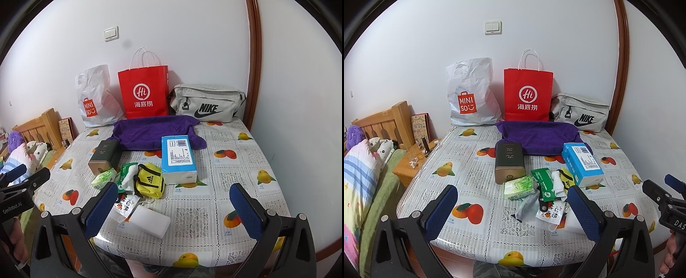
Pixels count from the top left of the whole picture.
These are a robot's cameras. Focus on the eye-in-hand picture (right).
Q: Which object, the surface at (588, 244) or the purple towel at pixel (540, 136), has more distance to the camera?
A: The purple towel at pixel (540, 136)
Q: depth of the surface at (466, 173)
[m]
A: 0.388 meters
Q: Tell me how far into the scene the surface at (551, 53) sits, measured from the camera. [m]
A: 0.550 meters
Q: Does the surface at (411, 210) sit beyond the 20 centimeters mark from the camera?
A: Yep
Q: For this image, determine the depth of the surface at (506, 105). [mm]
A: 628 millimeters
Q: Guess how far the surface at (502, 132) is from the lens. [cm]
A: 52.4 centimeters
